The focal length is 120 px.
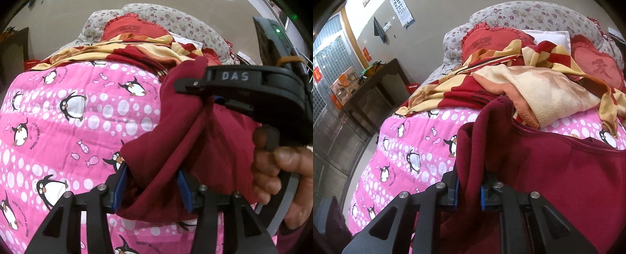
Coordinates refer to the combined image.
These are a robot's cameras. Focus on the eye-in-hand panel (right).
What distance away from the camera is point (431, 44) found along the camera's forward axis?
951mm

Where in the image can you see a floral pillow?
[538,18]

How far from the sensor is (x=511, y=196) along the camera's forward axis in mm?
65

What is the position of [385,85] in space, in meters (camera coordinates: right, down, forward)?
(-1.496, -0.802, 1.627)

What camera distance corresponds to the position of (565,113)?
0.147m

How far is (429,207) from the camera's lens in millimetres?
55

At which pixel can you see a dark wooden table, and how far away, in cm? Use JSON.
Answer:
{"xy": [377, 85], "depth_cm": 160.4}

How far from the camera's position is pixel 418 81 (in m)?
1.434

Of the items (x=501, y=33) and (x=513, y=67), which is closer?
(x=513, y=67)

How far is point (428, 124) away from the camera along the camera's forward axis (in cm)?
25.5

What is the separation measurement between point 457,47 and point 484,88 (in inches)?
23.54

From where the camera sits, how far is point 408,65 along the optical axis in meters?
1.247

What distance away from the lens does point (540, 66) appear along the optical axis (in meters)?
0.250

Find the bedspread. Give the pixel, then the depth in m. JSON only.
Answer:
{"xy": [414, 148], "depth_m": 0.237}

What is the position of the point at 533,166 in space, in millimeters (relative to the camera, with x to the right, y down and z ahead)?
(71, 39, 118)

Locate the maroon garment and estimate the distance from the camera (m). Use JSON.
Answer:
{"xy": [557, 171], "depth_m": 0.106}

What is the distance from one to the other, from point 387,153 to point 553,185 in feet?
1.232

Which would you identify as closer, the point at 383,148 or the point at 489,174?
the point at 489,174

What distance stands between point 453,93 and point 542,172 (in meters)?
0.217

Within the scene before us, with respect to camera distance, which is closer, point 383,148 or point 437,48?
point 383,148

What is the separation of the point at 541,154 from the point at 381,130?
0.477m
